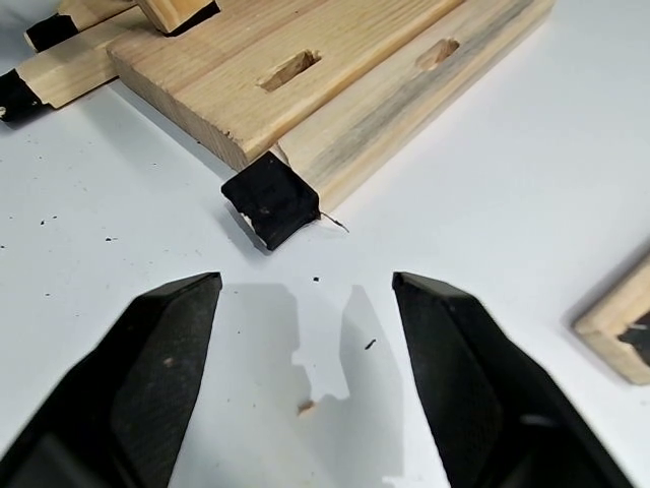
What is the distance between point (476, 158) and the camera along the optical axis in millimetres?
144

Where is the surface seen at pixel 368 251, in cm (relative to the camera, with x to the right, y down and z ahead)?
(2.0, -0.4, 12.5)

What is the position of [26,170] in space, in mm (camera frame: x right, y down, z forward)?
(-158, -49, 165)

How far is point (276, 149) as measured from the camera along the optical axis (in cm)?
13.1

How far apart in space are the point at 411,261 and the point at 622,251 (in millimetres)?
78

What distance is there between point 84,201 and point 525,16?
0.836 ft

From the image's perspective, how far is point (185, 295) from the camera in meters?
0.077

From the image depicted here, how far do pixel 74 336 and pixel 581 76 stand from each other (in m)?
0.270

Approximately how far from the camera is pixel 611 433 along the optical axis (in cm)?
9.2

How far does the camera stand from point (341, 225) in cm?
13.1

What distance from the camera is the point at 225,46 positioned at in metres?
0.162

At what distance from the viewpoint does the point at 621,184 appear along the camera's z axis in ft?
0.425

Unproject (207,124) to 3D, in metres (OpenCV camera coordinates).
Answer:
(-0.051, -0.062, 0.140)

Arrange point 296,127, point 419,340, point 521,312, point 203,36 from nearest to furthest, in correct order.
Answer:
point 419,340, point 521,312, point 296,127, point 203,36

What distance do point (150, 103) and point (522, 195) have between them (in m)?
0.200

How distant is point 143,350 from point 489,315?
70 millimetres

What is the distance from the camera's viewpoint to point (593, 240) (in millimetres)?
119

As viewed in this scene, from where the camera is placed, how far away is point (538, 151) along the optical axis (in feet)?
0.466

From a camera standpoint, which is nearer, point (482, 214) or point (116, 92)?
point (482, 214)

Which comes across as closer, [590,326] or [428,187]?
[590,326]

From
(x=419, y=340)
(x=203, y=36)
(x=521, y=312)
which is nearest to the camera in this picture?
(x=419, y=340)

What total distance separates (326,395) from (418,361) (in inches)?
1.42

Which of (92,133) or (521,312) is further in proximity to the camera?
(92,133)
